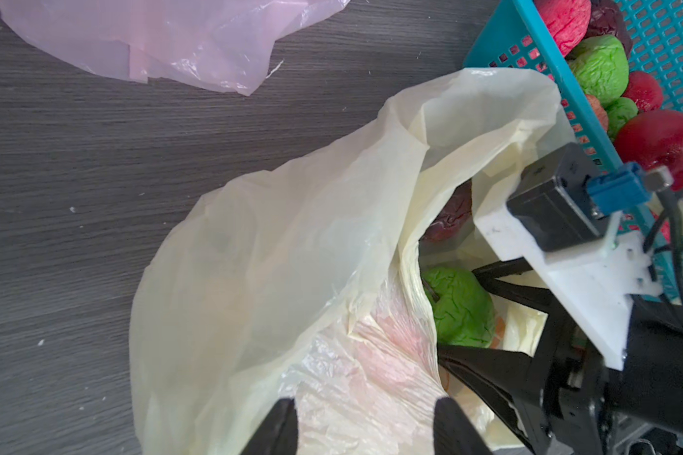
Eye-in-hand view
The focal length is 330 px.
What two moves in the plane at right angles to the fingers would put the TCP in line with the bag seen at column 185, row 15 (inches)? 3.8 inches left, then 4.2 inches up
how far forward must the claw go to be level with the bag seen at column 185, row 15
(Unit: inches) 6.1 inches
